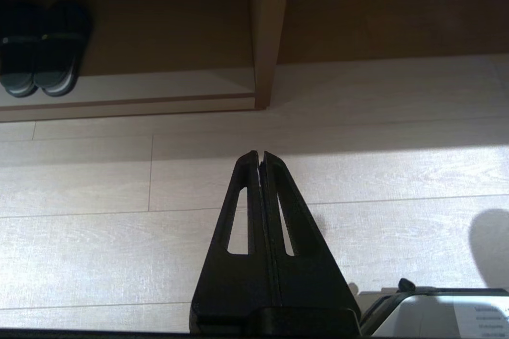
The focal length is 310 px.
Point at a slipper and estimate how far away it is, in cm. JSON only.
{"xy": [66, 20], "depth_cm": 76.4}
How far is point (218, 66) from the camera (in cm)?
74.1
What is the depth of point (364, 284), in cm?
63.6
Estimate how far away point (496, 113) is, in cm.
75.4
